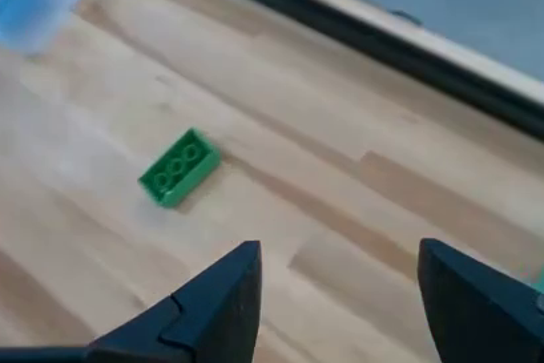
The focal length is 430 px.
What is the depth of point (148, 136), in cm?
39.3
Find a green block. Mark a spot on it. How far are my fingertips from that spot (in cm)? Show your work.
Where the fingertips would meet: at (346, 256), depth ~ 10.9 cm
Green block: at (188, 161), depth ~ 36.3 cm
Forward = object depth - fingertip depth = 36.3 - 10.9 = 25.4 cm
Right of the fingertips ~ -10.9 cm
Down from the fingertips ~ -3.6 cm
Distance = sqrt(forward**2 + right**2 + down**2) = sqrt(25.4**2 + (-10.9)**2 + (-3.6)**2) = 27.9 cm
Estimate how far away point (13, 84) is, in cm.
43.6
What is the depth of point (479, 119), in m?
0.339
